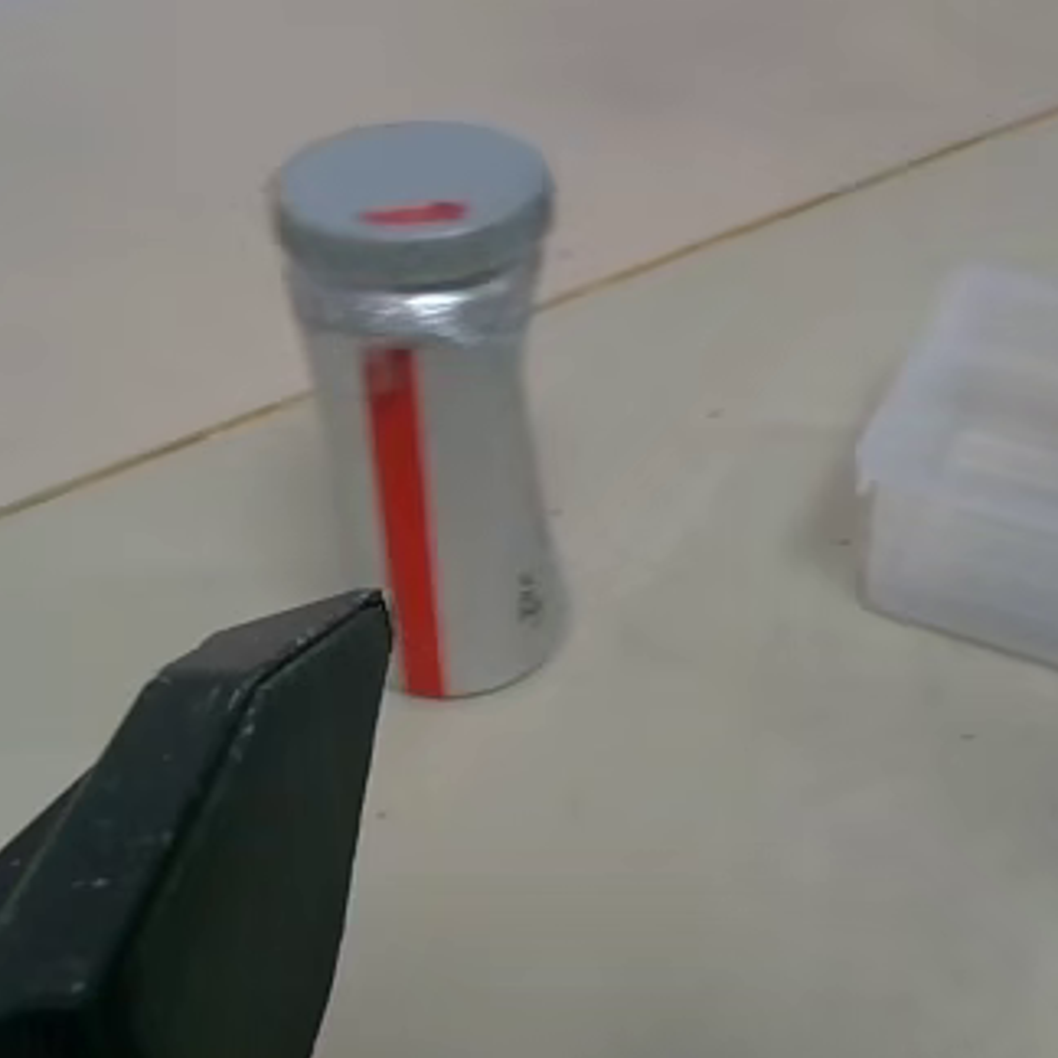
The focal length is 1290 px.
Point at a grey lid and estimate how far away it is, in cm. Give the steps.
Pixel: (396, 200)
Endpoints: (275, 204), (550, 204)
Size in pixels = 550 - 275 = 275 px
Actual size ≈ 4.8 cm
Distance = focal length · actual size / size in pixels = 1290 · 4.8 / 275 = 22.5 cm
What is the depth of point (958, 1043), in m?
0.212
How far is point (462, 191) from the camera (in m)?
0.228
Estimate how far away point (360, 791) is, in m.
0.093
